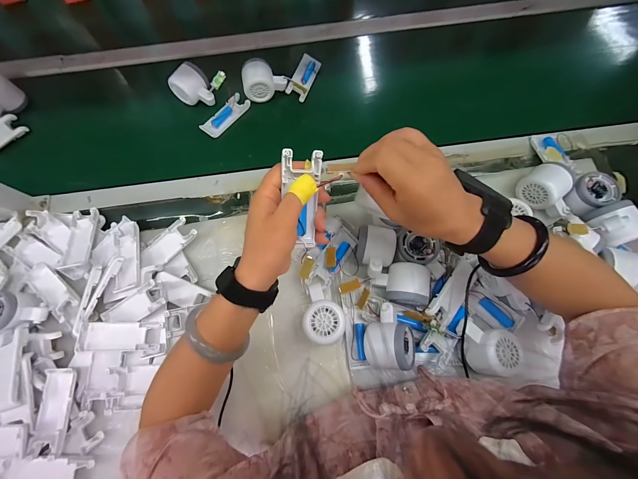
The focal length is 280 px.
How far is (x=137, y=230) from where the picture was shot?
1.436 feet

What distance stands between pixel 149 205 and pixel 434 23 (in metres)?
0.733

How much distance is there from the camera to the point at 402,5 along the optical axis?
80.8 centimetres

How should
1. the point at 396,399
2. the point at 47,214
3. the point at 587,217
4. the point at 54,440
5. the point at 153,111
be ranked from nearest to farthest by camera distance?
the point at 396,399
the point at 54,440
the point at 587,217
the point at 47,214
the point at 153,111

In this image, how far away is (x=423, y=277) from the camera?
396mm

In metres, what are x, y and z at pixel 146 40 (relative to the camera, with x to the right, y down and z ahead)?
(-0.520, -0.598, 0.838)

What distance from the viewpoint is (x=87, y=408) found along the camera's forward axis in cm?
37.9

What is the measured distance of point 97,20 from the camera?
29.48 inches

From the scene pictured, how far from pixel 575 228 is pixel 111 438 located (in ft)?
2.291

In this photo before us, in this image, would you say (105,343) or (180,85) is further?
(180,85)

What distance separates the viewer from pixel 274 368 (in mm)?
399

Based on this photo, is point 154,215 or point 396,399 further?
point 154,215

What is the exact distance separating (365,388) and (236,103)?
0.550 metres

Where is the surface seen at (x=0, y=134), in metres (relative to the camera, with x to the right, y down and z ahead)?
(-0.607, -0.200, 0.530)

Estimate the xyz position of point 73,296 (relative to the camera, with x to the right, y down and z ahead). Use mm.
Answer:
(-365, 85, 413)

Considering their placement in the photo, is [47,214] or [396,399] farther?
[47,214]

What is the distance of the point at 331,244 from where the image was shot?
0.428 meters

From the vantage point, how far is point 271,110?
21.88 inches

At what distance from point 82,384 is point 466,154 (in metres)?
0.700

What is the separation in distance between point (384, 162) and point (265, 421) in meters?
0.355

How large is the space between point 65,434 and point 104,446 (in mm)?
50

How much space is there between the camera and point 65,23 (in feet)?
2.620

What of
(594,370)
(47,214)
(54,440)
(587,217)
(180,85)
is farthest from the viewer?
(180,85)
